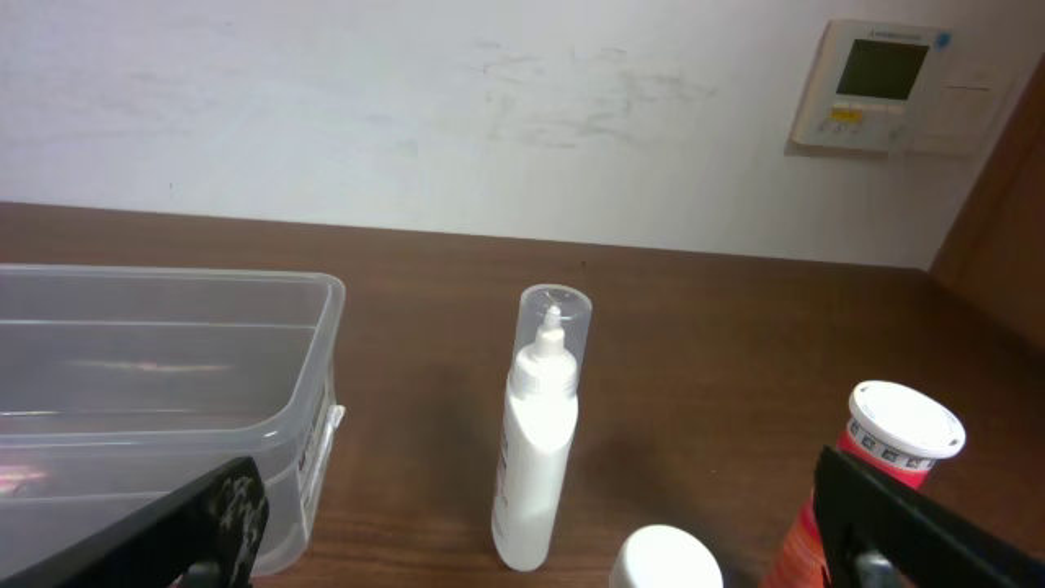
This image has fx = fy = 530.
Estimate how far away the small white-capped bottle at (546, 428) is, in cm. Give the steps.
Real span ≈ 2.9 cm
Edges: (503, 423), (573, 432)
Span in pixels = √((573 − 503)² + (432 − 423)²) = 71 px
Distance = focal length × real span ÷ span in pixels = 530 × 2.9 ÷ 71 = 21.6 cm
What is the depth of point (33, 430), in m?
0.311
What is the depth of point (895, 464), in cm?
17.4
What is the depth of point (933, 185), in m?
0.595
